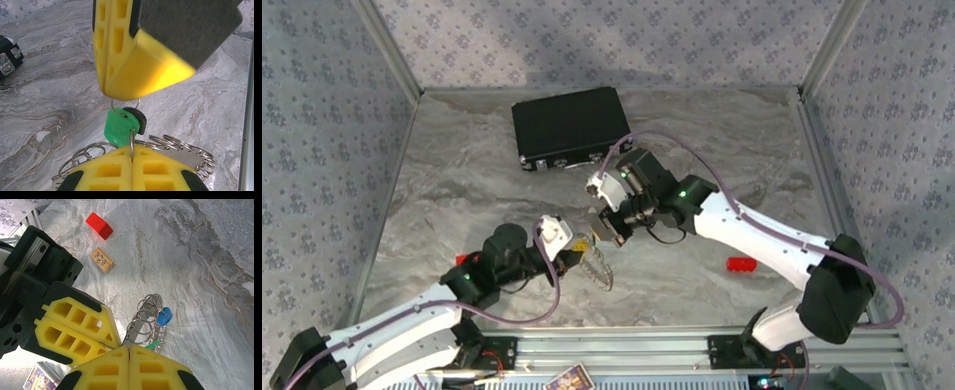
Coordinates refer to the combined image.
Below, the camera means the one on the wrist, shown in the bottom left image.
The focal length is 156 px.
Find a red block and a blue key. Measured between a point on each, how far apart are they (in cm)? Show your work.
Red block: pixel (99, 225), depth ≈ 33.4 cm
Blue key: pixel (164, 316), depth ≈ 15.1 cm
Gap in the image plane ≈ 19.6 cm
Depth gap = 33.4 - 15.1 = 18.3 cm
Straight-line distance = √(gap in the image plane² + depth gap²) = √(19.6² + 18.3²) = 26.8 cm
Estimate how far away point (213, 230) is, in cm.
26.4
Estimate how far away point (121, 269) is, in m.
0.322
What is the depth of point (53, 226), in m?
0.453
